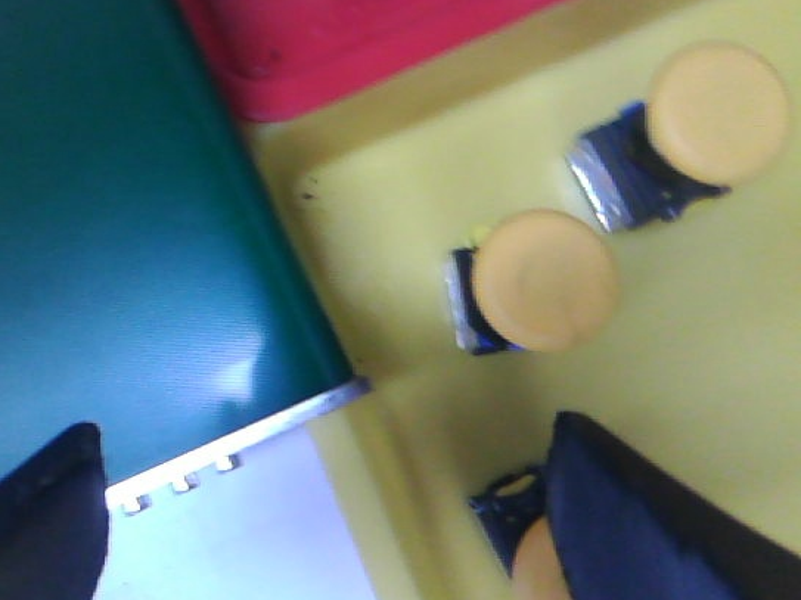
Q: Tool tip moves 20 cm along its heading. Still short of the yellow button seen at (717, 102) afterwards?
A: no
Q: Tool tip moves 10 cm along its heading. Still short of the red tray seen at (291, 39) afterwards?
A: yes
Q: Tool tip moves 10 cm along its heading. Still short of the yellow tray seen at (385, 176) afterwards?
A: yes
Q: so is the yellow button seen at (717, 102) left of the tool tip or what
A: no
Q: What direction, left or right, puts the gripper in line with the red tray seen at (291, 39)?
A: left
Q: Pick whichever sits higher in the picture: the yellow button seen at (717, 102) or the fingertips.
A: the yellow button seen at (717, 102)
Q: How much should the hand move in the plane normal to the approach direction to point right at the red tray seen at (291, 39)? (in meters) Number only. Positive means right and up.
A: -0.017, +0.058
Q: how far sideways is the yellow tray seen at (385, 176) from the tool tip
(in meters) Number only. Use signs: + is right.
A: +0.019
